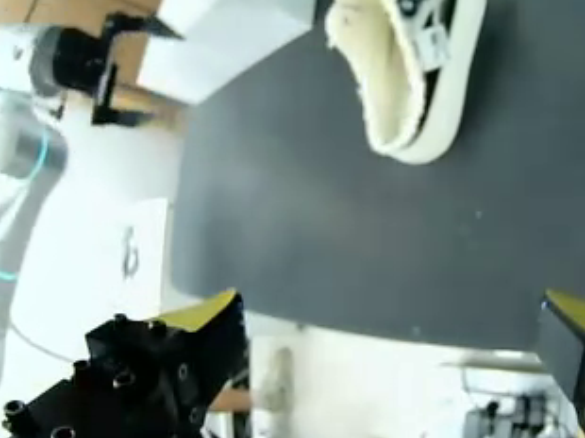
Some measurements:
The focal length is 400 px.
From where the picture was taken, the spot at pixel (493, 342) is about 28 cm away.
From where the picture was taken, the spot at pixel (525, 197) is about 27 cm away.
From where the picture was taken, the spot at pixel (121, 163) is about 150 cm away.
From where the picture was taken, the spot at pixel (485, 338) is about 28 cm away.
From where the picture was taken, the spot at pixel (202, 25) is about 54 cm away.
